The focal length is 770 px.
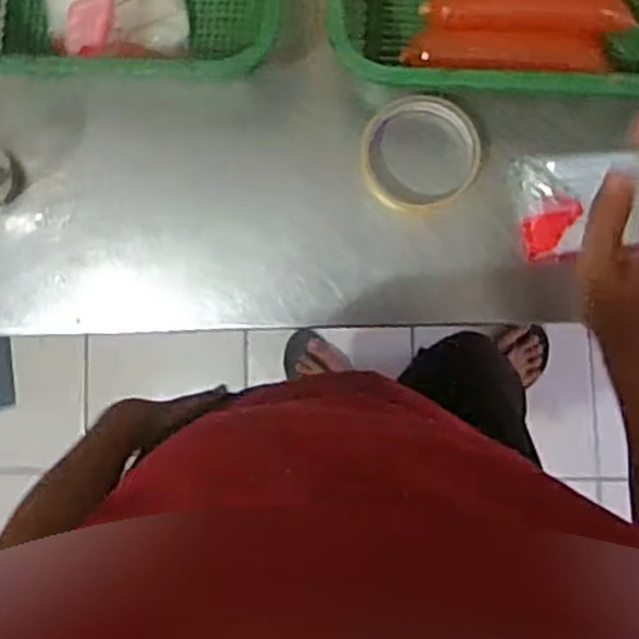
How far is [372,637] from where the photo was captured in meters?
0.40

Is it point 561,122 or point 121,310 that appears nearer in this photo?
point 561,122

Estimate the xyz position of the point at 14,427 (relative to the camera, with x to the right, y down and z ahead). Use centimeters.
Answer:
(-56.5, 19.5, 142.2)

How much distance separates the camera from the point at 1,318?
1.974 feet

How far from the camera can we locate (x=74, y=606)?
0.37m

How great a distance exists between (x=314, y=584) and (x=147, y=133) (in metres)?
0.38

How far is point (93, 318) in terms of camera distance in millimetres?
610

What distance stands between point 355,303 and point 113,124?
245mm

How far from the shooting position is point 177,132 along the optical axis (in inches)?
24.17

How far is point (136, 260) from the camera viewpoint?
62.0 cm

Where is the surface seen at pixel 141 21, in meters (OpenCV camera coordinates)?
(-0.136, -0.227, 0.554)

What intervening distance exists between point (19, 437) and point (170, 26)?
1.07 metres

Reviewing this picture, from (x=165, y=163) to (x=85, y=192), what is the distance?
6.9cm

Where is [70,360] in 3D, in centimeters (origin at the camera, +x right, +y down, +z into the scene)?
(-47.3, 7.4, 145.0)

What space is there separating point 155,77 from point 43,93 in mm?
92

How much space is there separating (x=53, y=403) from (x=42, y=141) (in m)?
0.94

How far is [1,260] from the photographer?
601 mm

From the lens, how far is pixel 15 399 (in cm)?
141.7

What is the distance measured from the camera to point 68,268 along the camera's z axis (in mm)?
610

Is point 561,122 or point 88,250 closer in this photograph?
point 561,122

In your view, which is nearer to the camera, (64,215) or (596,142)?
(596,142)
